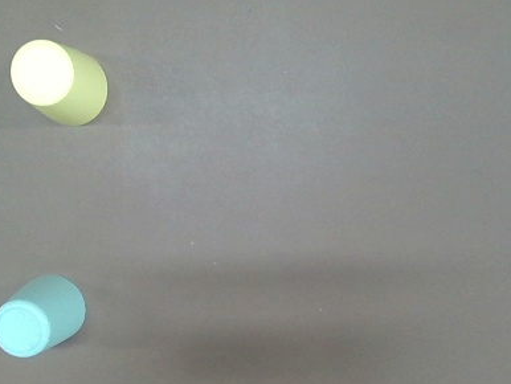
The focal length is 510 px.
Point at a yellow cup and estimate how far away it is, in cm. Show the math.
Location: (54, 78)
Edges: (43, 113), (75, 49)
Apparent size = sqrt((75 - 43)**2 + (113 - 49)**2) = 72 px
Real size ~ 6.4 cm
Distance = focal length * real size / apparent size = 510 * 6.4 / 72 = 45.3 cm
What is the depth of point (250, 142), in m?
0.53
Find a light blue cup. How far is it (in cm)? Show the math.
Location: (46, 311)
Edges: (4, 350), (74, 286)
Apparent size = sqrt((74 - 4)**2 + (350 - 286)**2) = 95 px
Real size ~ 9.8 cm
Distance = focal length * real size / apparent size = 510 * 9.8 / 95 = 52.6 cm
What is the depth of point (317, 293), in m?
0.55
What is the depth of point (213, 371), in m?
0.57
